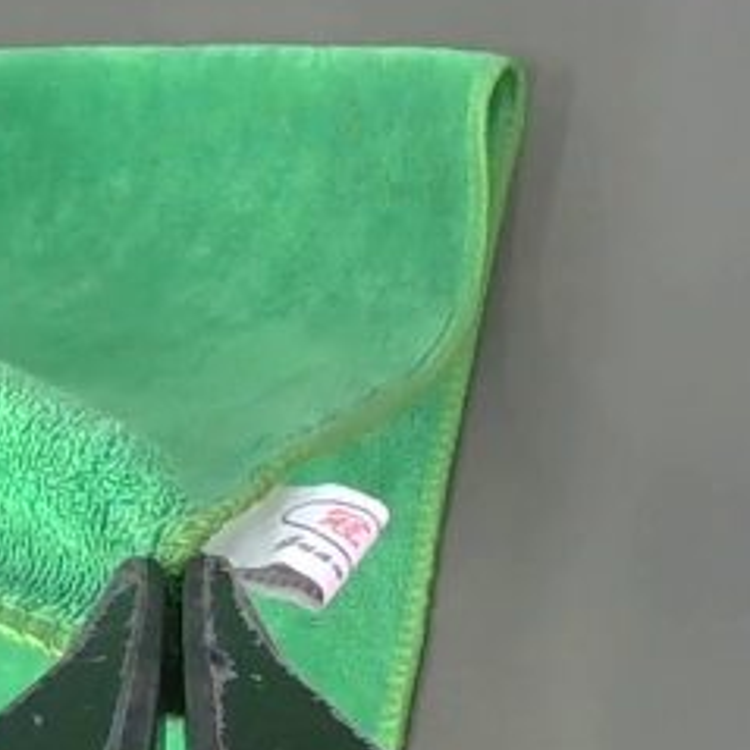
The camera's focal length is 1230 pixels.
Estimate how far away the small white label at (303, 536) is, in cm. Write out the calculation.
True size ≈ 1.5 cm
Edges: (262, 503), (350, 574)
Size in the image = √((350 − 262)² + (574 − 503)²) = 113 px
Depth = focal length × true size / size in the image = 1230 × 1.5 / 113 = 16.3 cm
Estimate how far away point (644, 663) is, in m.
0.28
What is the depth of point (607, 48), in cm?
31.0
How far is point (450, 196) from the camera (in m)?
0.31
